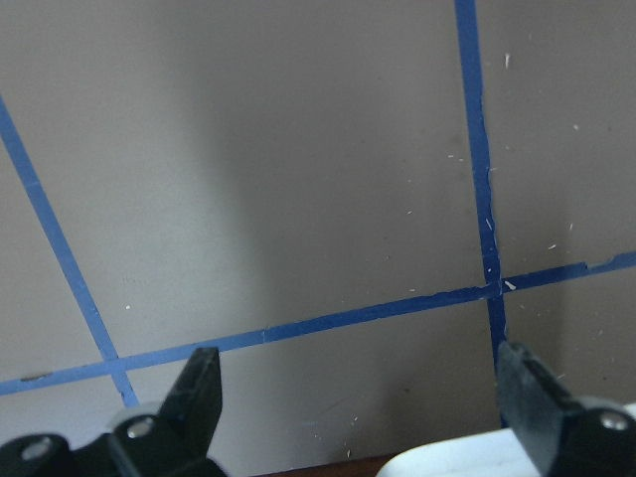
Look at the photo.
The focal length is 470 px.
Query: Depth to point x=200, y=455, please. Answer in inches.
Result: Looks like 4.0 inches.
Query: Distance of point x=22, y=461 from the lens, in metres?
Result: 0.088 metres or so.
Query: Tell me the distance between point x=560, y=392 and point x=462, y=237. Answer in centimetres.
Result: They're about 16.0 centimetres apart.
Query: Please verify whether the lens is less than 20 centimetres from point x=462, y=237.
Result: no
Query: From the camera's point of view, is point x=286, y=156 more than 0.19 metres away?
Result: yes
